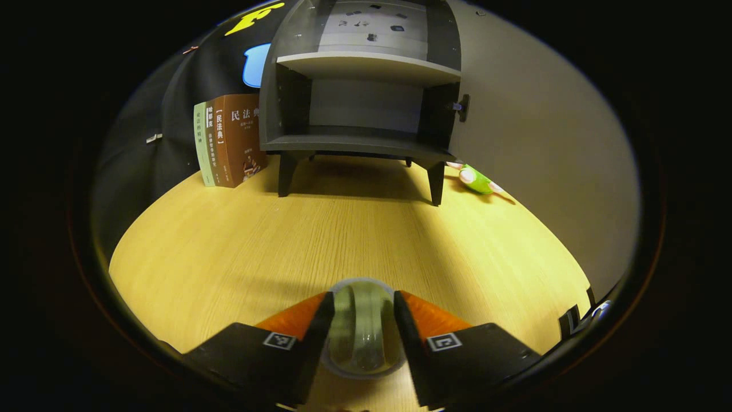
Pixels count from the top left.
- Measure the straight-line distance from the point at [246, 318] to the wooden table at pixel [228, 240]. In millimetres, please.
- around 148 millimetres
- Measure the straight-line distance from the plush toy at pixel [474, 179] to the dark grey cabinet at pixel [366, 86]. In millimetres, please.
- around 427 millimetres
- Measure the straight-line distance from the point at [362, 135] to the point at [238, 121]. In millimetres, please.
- around 303 millimetres
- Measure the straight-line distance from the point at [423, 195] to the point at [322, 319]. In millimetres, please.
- around 363 millimetres
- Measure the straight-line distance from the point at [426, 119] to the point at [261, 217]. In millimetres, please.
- around 476 millimetres
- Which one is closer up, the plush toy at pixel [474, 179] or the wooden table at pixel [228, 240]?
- the wooden table
